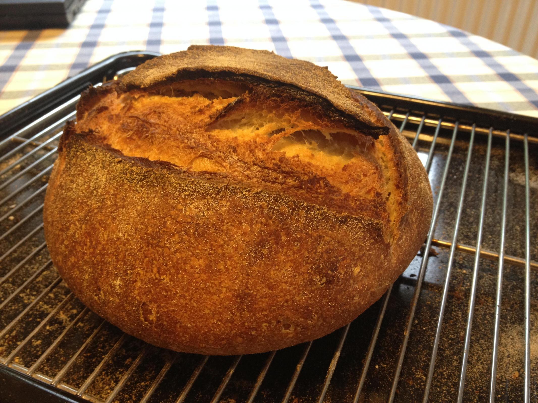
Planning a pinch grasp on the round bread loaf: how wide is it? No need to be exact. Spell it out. Nine inches
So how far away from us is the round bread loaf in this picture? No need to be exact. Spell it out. Fourteen inches
